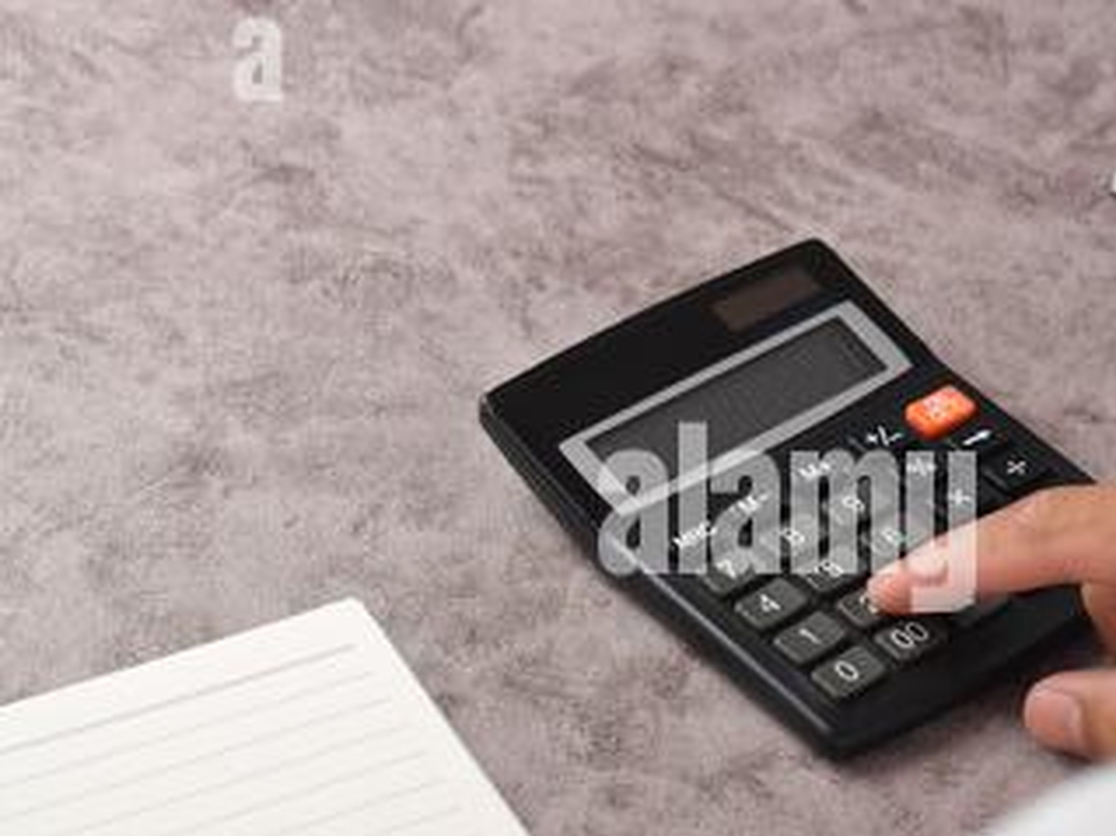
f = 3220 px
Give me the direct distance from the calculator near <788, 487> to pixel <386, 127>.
I get 199 millimeters.
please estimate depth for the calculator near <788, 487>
Looks like 791 millimeters.
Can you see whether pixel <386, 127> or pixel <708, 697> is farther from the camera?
Pixel <386, 127> sits farther back.
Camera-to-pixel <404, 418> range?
It's 829 millimeters away.
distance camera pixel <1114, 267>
Depth: 877 millimeters.
